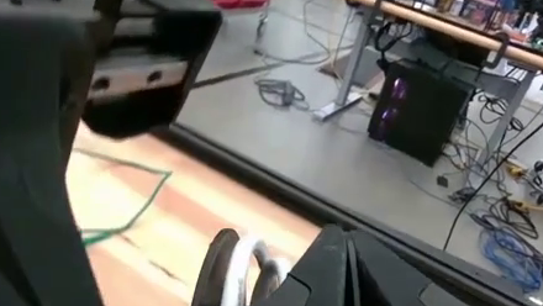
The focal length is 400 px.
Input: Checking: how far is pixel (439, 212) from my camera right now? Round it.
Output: Pixel (439, 212) has a depth from the camera of 187 cm.
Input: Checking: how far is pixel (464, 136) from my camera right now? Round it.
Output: Pixel (464, 136) has a depth from the camera of 245 cm.
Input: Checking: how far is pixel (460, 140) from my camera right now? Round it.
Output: Pixel (460, 140) has a depth from the camera of 245 cm.
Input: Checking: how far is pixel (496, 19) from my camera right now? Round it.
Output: Pixel (496, 19) has a depth from the camera of 207 cm.
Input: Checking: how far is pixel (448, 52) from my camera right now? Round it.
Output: Pixel (448, 52) has a depth from the camera of 220 cm.
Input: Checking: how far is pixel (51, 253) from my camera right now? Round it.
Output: Pixel (51, 253) has a depth from the camera of 7 cm.
